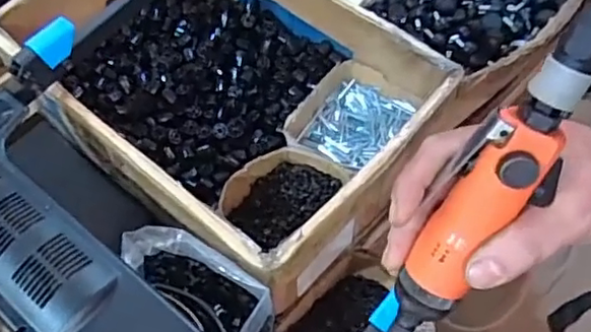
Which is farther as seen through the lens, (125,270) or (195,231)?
(195,231)

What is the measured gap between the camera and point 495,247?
1.176 ft

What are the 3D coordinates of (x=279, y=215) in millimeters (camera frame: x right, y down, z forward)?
(-22, 65, 816)

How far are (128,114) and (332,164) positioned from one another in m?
0.29

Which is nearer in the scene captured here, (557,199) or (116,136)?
(557,199)

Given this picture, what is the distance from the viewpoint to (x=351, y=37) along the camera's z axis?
873mm

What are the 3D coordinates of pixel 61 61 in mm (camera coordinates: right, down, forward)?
(-275, -123, 721)

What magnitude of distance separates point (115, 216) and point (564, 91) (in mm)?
819

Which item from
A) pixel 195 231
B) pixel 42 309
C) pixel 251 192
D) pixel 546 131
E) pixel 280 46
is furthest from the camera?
pixel 280 46

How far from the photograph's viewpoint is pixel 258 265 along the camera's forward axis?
63.8 cm

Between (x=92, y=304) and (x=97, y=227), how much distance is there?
475 mm

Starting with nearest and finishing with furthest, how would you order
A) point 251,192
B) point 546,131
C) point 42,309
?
point 546,131 < point 42,309 < point 251,192

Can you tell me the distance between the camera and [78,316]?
551 millimetres

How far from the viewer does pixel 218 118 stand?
2.947ft

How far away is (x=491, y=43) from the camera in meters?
0.94

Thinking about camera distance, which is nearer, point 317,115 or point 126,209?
point 317,115

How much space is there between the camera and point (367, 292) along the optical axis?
820 millimetres

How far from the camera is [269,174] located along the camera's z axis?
849 mm

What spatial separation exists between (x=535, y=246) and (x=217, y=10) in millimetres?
739

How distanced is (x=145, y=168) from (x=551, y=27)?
0.55m

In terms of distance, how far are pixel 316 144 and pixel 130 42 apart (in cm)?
32.4

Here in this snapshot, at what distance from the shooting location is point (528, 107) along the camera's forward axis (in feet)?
1.11

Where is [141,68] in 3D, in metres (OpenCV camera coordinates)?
(-0.229, -0.144, 0.921)
